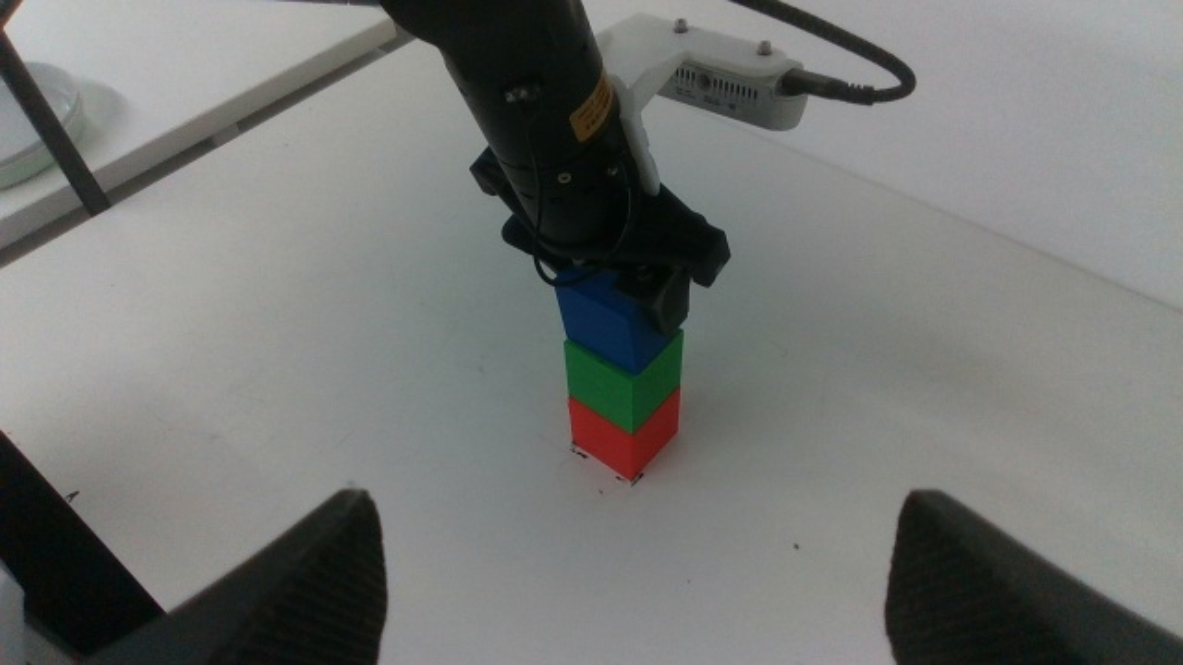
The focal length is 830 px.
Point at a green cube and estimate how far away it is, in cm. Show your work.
Position in the image: (618, 394)
Opposite edges: (569, 389), (678, 380)
Apparent size = √((678 − 569)² + (389 − 380)²) = 109 px
True size ≈ 6.4 cm
Distance from the camera = focal length × true size ÷ apparent size = 830 × 6.4 ÷ 109 = 48.7 cm
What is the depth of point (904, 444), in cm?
53.9
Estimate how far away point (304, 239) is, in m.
0.684
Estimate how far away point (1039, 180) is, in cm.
62.8
